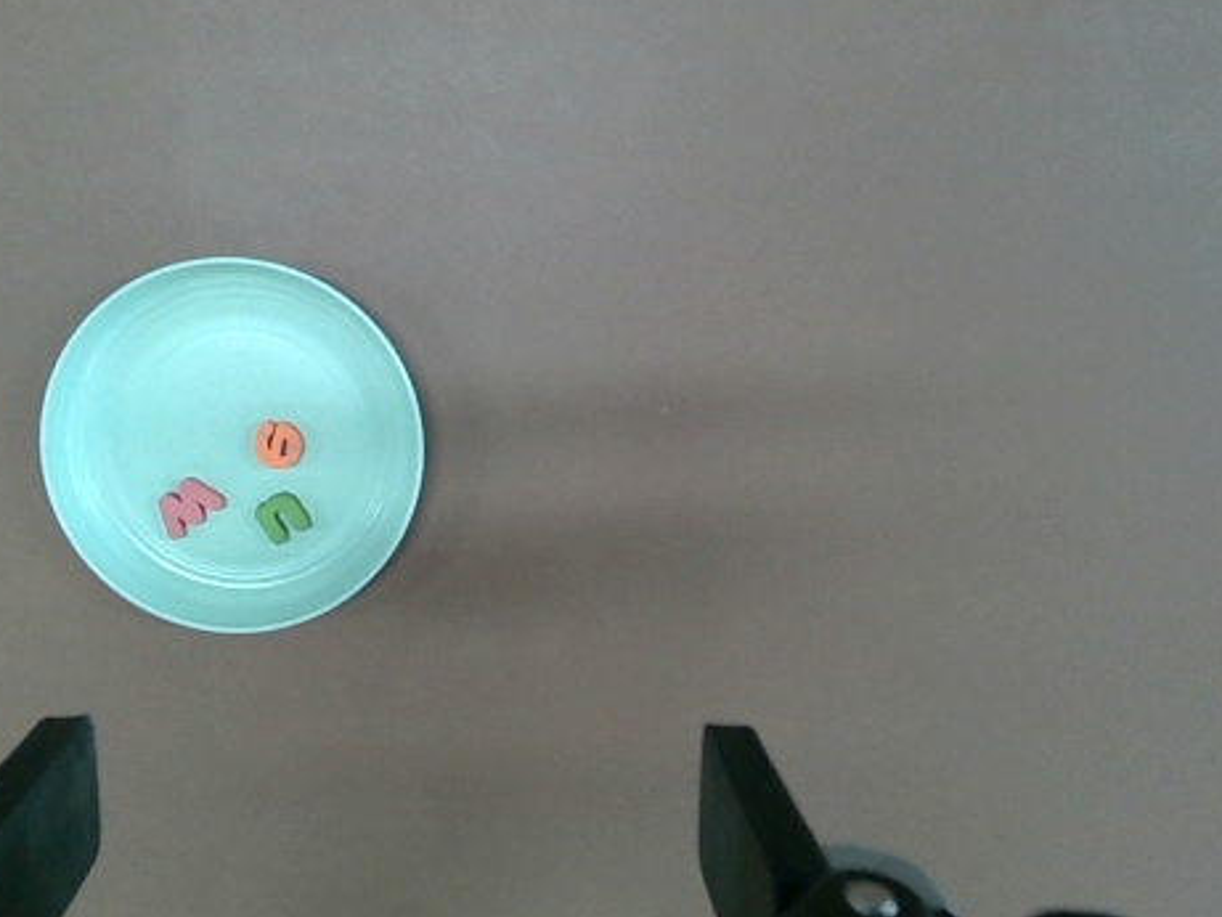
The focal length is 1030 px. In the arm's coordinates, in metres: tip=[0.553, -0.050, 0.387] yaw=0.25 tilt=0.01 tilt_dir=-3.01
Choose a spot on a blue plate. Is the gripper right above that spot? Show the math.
Blue plate: pixel (231, 422)
Spot straight below the gripper: (457, 401)
Gap right in the picture ≈ -0.120 m
Gap up in the picture ≈ -0.011 m
Picture right, in the arm's axes = (cos(yaw), sin(yaw)) = (cos(0.25), sin(0.25)) = (0.969, 0.247)
Picture up, in the arm's axes = (-sin(yaw), cos(yaw)) = (-0.247, 0.969)
Move = gap right · picture right + gap up · picture up = -0.120 · (0.969, 0.247) + (-0.011) · (-0.247, 0.969) = (-0.114, -0.040) m
Target = tip + move = (0.553, -0.050) + (-0.114, -0.040) = (0.439, -0.090) m
Distance to move = √((-0.114)² + (-0.040)²) = 0.121 m
Lined up (within 0.02 m)? 0.121 ≥ 0.02, so no
